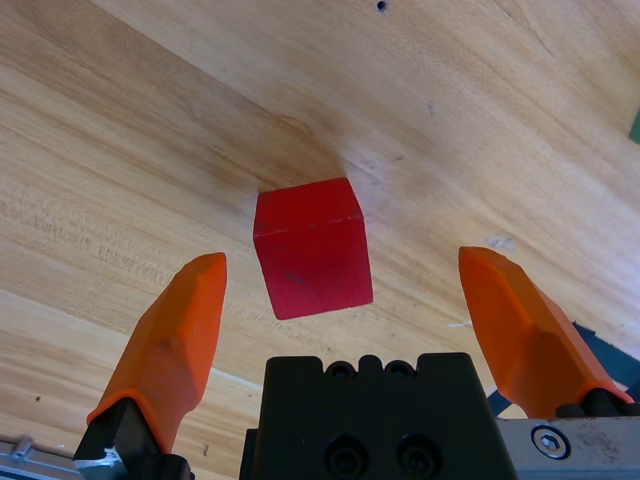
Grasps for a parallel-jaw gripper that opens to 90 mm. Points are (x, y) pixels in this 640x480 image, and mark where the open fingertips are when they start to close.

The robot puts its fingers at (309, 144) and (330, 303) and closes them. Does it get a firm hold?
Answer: Yes

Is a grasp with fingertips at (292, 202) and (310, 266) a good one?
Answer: No

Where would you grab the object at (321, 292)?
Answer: [[242, 246], [382, 221]]

